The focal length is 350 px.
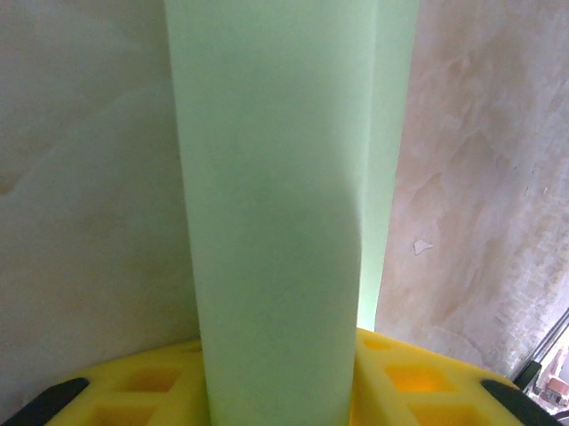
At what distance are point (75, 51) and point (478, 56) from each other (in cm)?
13.5

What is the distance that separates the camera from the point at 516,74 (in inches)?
6.05

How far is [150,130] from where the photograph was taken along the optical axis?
0.064 meters

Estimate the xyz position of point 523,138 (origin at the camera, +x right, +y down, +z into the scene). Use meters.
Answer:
(0.128, -0.041, 0.181)

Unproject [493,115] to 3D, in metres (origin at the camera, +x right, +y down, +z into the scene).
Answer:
(0.094, -0.044, 0.152)

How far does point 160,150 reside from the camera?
0.218 feet

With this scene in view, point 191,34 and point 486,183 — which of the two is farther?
point 486,183

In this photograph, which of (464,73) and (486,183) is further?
(486,183)

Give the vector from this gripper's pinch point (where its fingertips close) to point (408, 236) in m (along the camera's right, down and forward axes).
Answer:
(0.050, -0.026, 0.042)

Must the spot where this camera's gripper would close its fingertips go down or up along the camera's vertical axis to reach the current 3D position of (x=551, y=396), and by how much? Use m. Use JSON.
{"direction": "down", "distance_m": 0.208}

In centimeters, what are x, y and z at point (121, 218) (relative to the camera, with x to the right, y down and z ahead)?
(-3.0, 0.1, 6.6)

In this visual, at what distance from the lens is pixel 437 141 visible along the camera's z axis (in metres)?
0.128

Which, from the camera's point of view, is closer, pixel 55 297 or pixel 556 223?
pixel 55 297

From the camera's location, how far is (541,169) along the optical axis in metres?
0.217

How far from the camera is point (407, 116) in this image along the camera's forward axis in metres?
0.112

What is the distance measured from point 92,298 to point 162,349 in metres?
0.020

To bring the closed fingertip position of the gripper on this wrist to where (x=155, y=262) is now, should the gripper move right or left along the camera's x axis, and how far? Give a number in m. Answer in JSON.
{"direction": "left", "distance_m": 0.027}

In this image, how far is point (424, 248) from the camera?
5.78 inches

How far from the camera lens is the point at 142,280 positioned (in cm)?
7.2

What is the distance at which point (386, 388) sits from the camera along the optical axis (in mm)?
61

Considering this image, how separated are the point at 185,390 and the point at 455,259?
0.496 ft

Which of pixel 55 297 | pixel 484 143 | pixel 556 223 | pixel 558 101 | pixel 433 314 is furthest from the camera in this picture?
pixel 556 223

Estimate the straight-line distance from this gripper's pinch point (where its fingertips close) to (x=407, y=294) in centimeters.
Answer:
7.8

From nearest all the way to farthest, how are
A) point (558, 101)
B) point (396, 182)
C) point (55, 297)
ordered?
point (55, 297)
point (396, 182)
point (558, 101)

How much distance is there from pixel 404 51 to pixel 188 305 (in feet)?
0.303

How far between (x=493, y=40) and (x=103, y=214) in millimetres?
150

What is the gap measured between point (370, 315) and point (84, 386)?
10.0 centimetres
